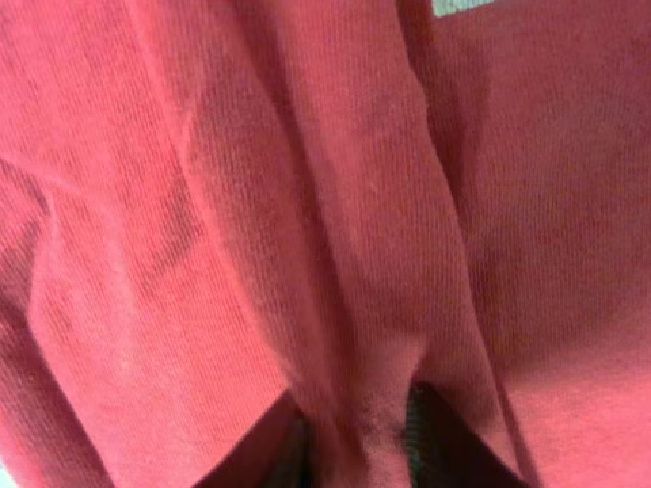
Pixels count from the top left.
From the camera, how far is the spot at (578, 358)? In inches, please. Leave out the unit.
3.3
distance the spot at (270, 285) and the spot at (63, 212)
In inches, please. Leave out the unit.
1.6
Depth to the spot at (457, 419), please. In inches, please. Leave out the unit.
2.8
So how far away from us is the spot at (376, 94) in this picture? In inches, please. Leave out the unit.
2.9
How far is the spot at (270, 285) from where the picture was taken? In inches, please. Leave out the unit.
3.2
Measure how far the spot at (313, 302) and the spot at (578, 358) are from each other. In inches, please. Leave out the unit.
2.1
